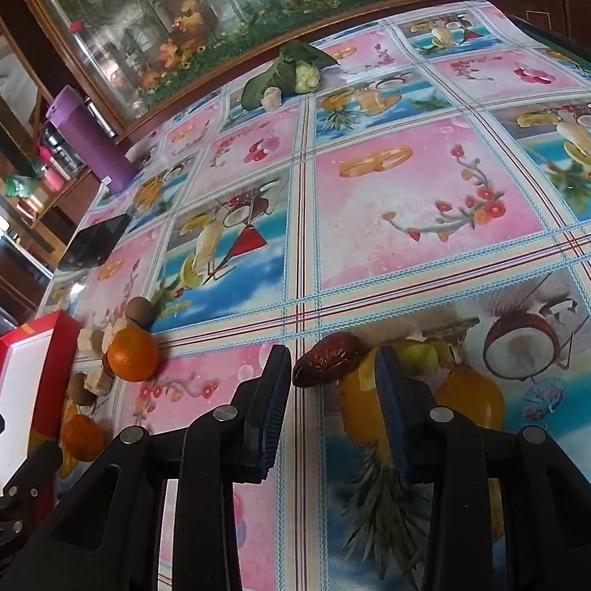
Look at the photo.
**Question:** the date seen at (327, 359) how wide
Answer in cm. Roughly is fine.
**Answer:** 2

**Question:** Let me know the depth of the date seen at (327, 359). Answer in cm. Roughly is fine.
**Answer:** 12

